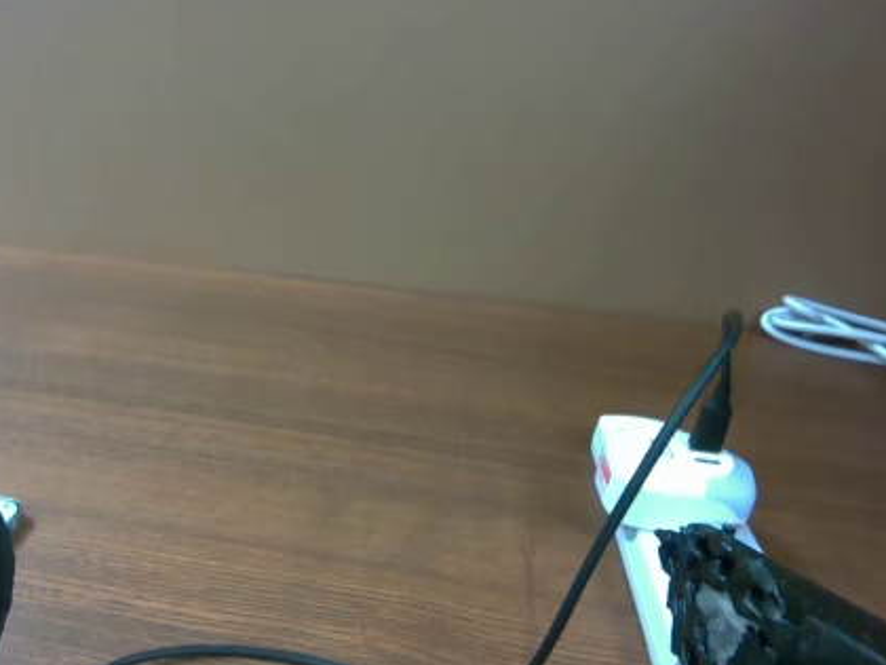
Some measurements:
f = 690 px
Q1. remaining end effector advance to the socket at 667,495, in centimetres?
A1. 19.1

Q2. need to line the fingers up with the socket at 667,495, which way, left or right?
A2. right

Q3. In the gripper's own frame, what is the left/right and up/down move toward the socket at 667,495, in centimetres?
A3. right: 15.6, then down: 14.9

